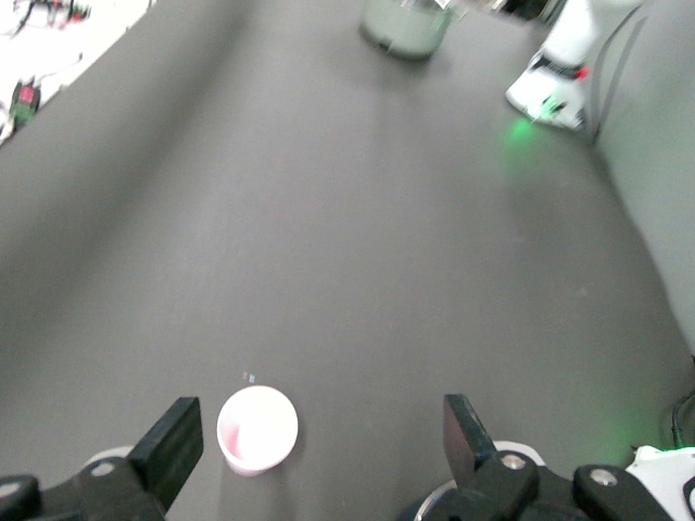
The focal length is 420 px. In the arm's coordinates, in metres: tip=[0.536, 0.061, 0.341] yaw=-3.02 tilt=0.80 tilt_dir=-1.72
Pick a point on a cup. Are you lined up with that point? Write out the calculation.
Cup: pixel (256, 422)
Going straight down, the gripper lands: below the picture
Error right in the picture ≈ -0.013 m
Error up in the picture ≈ 0.089 m
Picture right, in the arm's axes = (cos(yaw), sin(yaw)) = (cos(-3.02), sin(-3.02)) = (-0.993, -0.121)
Picture up, in the arm's axes = (-sin(yaw), cos(yaw)) = (0.121, -0.993)
Move = error right × picture right + error up × picture up = -0.013 × (-0.993, -0.121) + 0.089 × (0.121, -0.993) = (0.024, -0.087) m
New position = tip + move = (0.536, 0.061) + (0.024, -0.087) = (0.560, -0.026) m
Length of the move = √(0.024² + (-0.087)²) = 0.090 m
Lined up (within 0.02 m)? 0.090 ≥ 0.02, so no
